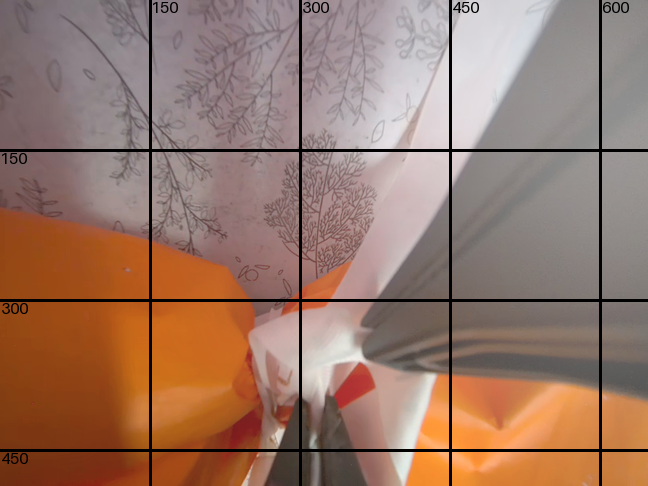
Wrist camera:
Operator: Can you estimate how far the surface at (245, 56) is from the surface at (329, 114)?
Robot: ~3.8 centimetres
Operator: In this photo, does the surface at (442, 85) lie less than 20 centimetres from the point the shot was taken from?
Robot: Yes
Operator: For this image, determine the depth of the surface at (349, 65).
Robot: ~11.5 centimetres
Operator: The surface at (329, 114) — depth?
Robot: ~11.8 centimetres
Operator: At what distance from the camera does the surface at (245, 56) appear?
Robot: ~10.7 centimetres
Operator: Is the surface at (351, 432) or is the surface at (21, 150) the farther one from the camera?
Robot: The surface at (21, 150)
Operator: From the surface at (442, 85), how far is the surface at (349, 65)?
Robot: ~4.3 centimetres
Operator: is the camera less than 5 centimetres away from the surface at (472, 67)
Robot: No
